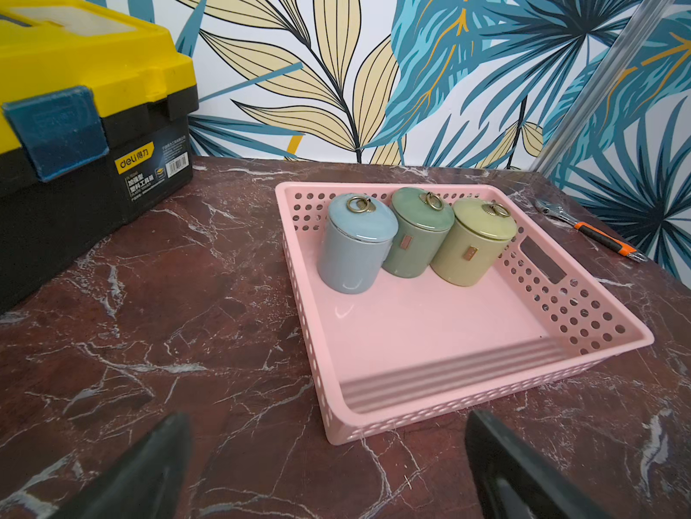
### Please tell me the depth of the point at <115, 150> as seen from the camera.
29.0 centimeters

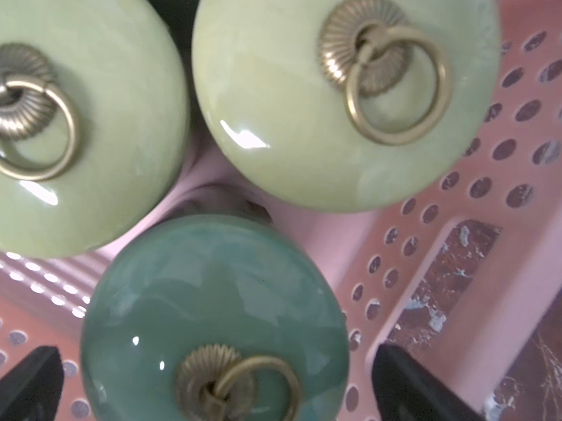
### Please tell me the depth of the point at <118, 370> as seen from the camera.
8.9 centimeters

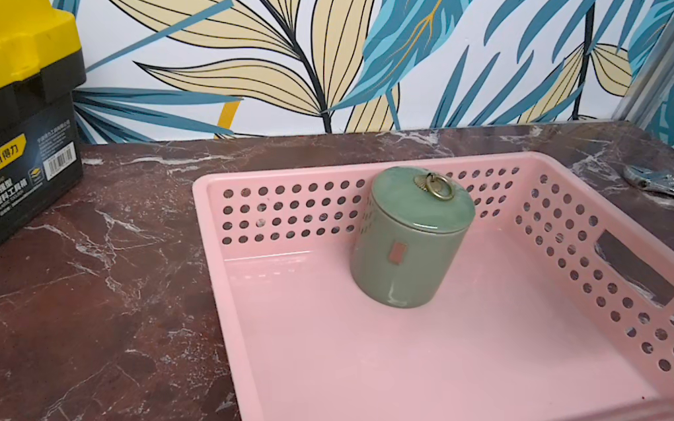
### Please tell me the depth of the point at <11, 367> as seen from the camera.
26.8 centimeters

